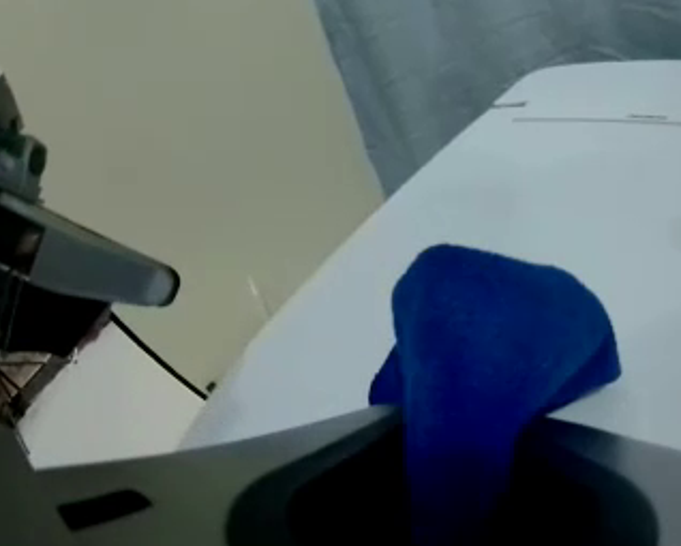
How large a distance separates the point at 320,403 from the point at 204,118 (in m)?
0.74

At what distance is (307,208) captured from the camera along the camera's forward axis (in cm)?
89.8

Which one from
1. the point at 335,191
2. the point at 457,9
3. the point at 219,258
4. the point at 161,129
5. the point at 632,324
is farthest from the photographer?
the point at 335,191

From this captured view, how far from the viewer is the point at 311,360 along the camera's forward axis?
198mm

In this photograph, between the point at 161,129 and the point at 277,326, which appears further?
the point at 161,129

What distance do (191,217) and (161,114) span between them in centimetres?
23.2

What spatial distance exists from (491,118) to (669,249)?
0.814 feet

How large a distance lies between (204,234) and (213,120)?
258 mm

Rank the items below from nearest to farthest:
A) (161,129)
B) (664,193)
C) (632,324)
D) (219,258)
(632,324), (664,193), (161,129), (219,258)

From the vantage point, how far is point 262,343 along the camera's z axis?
0.24 metres

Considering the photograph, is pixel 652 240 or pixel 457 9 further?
pixel 457 9

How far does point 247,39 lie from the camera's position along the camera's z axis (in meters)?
0.71

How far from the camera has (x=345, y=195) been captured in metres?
0.95

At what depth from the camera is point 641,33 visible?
0.823 ft

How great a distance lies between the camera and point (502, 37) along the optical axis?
44.6 centimetres

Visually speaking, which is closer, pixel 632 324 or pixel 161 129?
pixel 632 324

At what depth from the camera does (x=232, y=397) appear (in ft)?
0.71

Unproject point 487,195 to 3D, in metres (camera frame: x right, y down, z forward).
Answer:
(0.104, -0.056, 0.212)

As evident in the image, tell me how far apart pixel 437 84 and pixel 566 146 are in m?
0.55

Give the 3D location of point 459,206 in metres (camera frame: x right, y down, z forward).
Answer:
(0.085, -0.049, 0.221)

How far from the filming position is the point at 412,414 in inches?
3.46

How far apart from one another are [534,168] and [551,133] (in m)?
0.06

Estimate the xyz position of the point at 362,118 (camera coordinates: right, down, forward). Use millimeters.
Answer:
(48, -453, 905)
